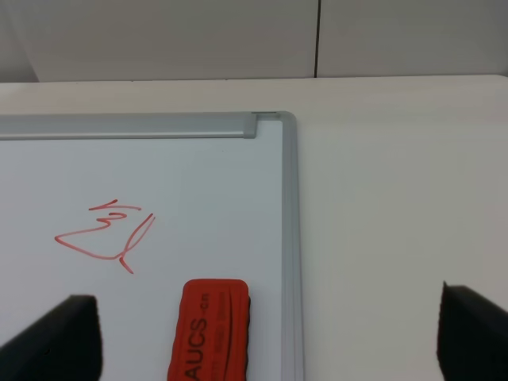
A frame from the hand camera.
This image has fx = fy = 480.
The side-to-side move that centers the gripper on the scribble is 12.4 centimeters to the left.
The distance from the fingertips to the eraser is 28.1 centimeters.
